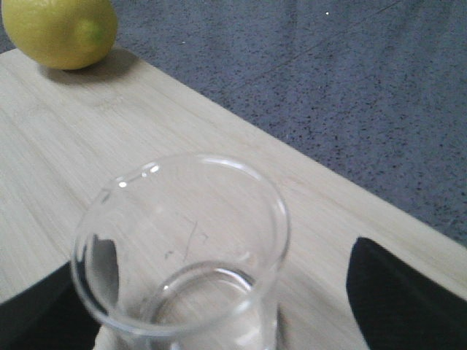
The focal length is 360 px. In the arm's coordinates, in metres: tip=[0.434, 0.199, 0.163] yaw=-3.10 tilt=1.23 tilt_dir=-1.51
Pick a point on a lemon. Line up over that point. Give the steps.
Lemon: pixel (66, 34)
Spot straight below the gripper: (240, 295)
Gap right in the image ≈ -0.101 m
Gap up in the image ≈ 0.153 m
Image right, in the arm's axes = (cos(yaw), sin(yaw)) = (cos(-3.10), sin(-3.10)) = (-0.999, -0.042)
Image up, in the arm's axes = (-sin(yaw), cos(yaw)) = (0.042, -0.999)
Move = gap right × image right + gap up × image up = -0.101 × (-0.999, -0.042) + 0.153 × (0.042, -0.999) = (0.107, -0.149) m
Goal = tip + move = (0.434, 0.199) + (0.107, -0.149) = (0.541, 0.050) m
Distance to move = √(0.107² + (-0.149)²) = 0.183 m
Lined up already (within 0.02 m)? 0.183 ≥ 0.02, so no
